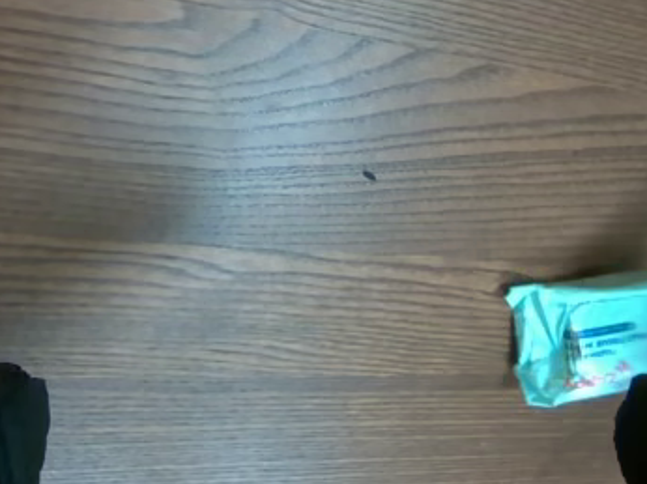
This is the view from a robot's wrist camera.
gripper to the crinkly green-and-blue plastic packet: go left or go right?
Right
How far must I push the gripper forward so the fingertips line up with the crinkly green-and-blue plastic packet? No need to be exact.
Approx. 9 in
